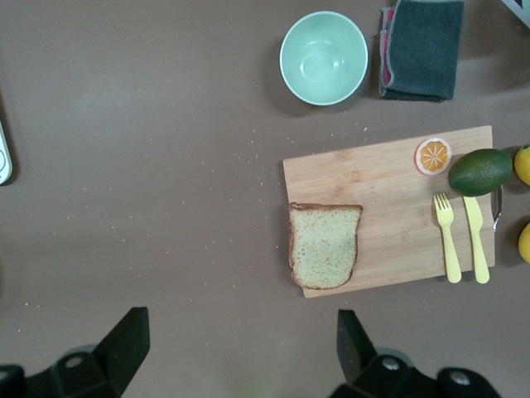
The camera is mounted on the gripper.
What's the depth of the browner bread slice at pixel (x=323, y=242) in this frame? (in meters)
0.51 meters
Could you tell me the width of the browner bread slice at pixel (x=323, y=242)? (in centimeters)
11 centimeters
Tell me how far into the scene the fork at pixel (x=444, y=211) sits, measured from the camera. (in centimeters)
51 centimeters
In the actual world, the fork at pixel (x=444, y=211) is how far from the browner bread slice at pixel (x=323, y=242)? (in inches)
8 inches
